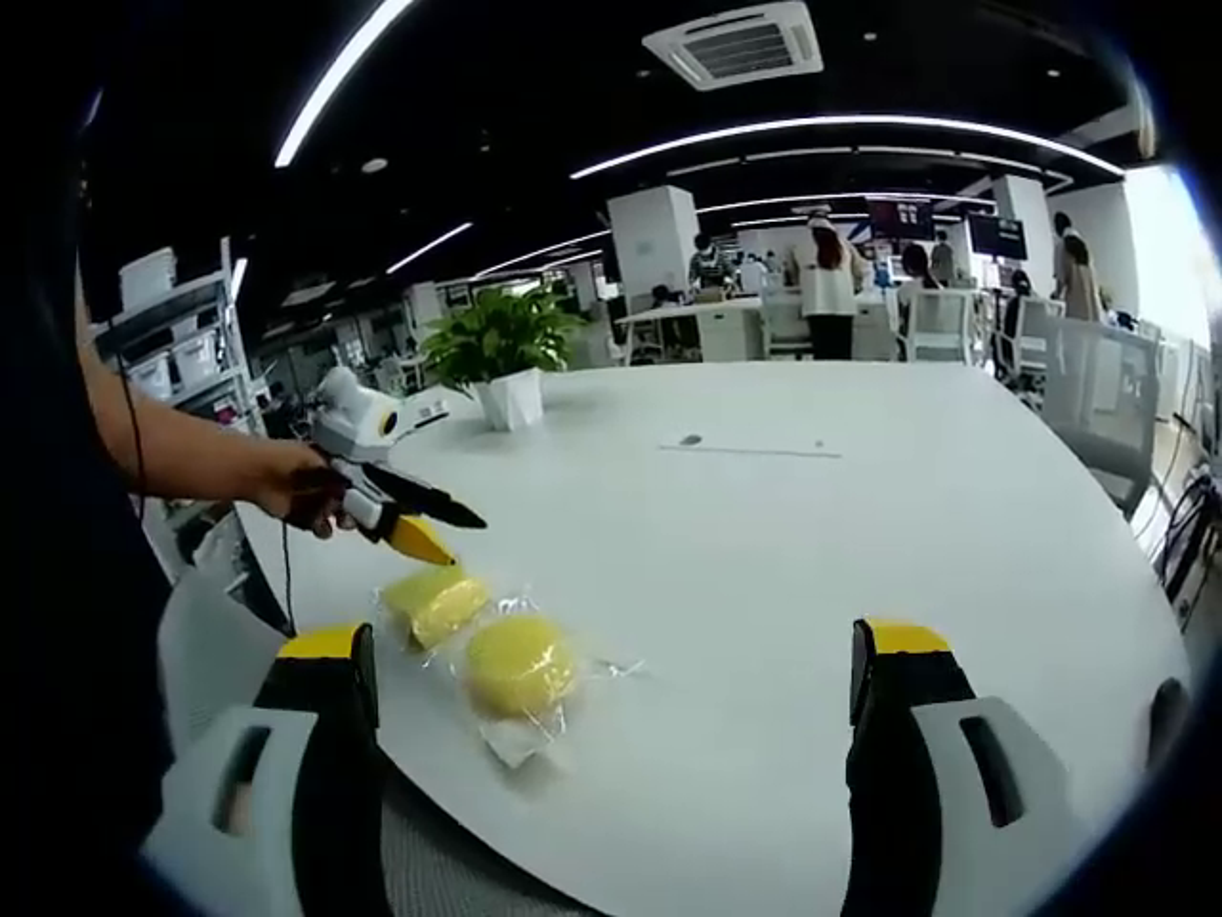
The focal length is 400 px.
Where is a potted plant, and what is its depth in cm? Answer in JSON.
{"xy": [493, 344], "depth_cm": 78.2}
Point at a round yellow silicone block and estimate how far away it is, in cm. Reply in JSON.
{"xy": [520, 658], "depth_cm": 25.2}
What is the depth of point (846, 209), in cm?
513.9
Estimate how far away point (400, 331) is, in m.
5.619
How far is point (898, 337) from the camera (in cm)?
218.5
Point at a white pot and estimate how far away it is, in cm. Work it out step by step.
Pixel: (510, 400)
Endpoints: (483, 411), (540, 394)
Size in the image = √((540 - 483)² + (411 - 394)²) = 59 px
Actual size ≈ 13.9 cm
Depth = focal length × actual size / size in the image = 400 × 13.9 / 59 = 94.2 cm
